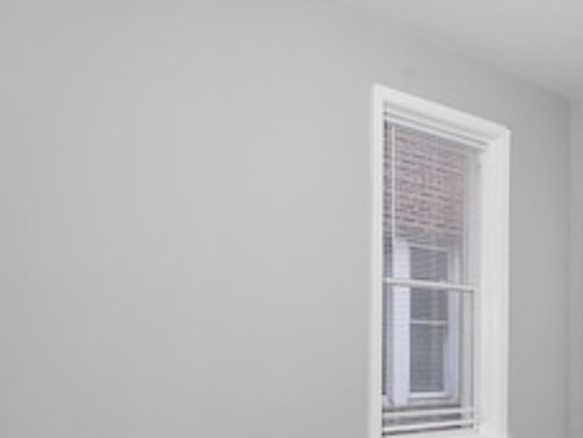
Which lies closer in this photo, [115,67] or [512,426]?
[115,67]

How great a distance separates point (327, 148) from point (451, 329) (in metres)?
1.41

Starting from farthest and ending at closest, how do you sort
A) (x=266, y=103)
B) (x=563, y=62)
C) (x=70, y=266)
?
(x=563, y=62) > (x=266, y=103) > (x=70, y=266)

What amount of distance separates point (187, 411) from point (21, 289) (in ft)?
2.74

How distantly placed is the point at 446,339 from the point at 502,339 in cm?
39

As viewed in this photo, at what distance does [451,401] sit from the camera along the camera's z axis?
4149mm

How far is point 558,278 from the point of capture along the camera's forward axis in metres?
4.55

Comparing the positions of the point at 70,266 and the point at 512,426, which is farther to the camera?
the point at 512,426

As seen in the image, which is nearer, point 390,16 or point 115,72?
point 115,72

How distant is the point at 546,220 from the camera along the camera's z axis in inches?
180

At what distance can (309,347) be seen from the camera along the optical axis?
11.6 feet

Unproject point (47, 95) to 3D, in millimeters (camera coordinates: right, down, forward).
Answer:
(-918, -450, 3175)

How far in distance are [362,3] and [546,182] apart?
1.75 m

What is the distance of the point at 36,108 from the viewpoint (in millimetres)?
3146

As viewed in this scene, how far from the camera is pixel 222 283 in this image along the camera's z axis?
3.39 m

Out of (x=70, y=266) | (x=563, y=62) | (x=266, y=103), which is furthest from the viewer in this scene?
(x=563, y=62)

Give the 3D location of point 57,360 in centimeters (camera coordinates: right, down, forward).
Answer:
(-91, 60, 299)

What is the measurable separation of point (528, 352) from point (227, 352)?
216 centimetres

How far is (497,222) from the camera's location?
4.37 m

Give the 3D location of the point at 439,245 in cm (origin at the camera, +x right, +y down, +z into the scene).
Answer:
(95, 17, 425)

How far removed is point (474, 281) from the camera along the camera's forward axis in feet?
14.2

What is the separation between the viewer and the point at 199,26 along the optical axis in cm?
357

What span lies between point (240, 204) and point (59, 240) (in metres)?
0.82
